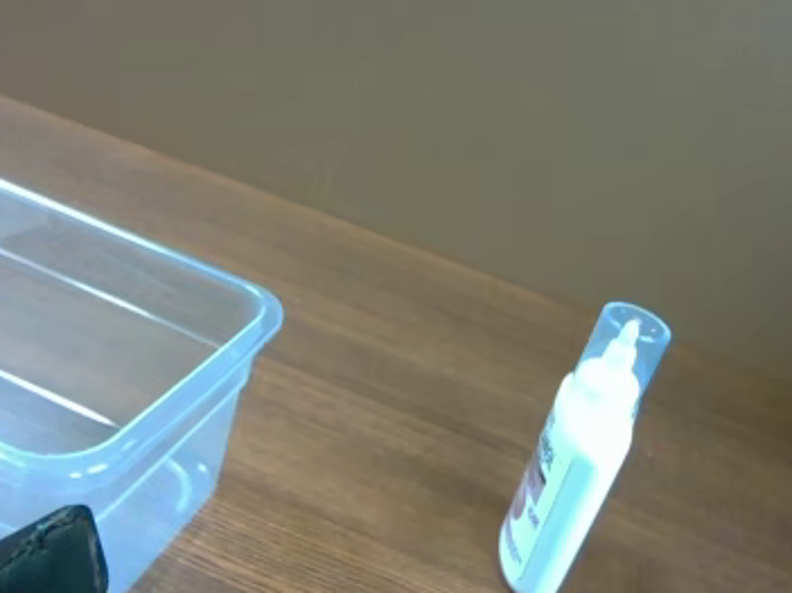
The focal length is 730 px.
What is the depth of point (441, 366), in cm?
48.5
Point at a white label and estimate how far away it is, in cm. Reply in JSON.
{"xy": [529, 515], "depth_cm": 32.4}
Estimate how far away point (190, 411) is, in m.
0.234
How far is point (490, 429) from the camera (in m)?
0.441
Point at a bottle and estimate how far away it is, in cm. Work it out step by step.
Pixel: (578, 458)
Opposite edges: (541, 436), (618, 469)
Span in the image = sqrt((618 - 541)^2 + (469 - 436)^2) = 84 px
Actual span: about 3.6 cm
Depth = focal length * actual span / span in the image = 730 * 3.6 / 84 = 31.3 cm
